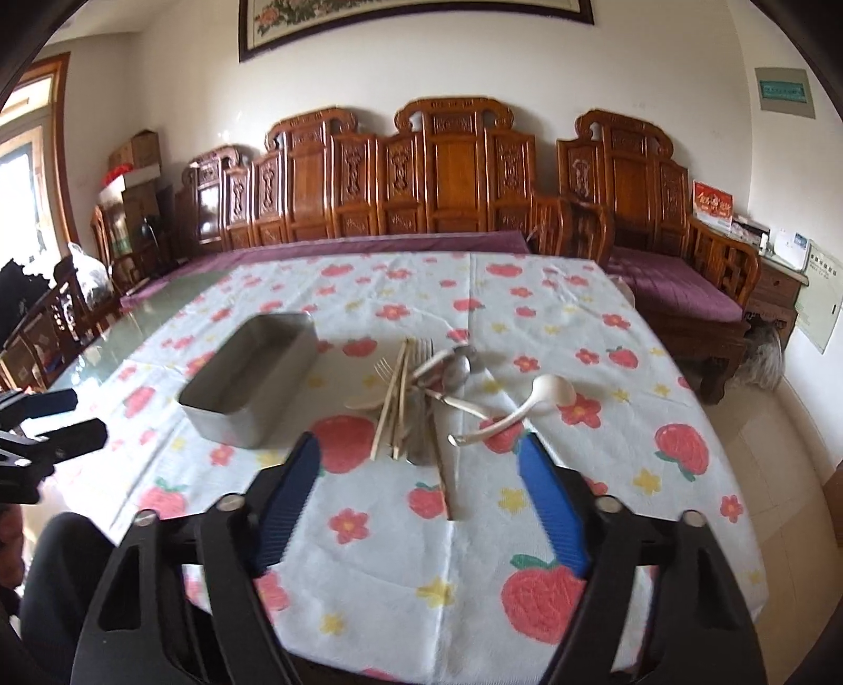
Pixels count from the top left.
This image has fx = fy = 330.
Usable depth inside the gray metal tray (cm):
5.2
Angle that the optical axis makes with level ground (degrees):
34
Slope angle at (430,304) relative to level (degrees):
0
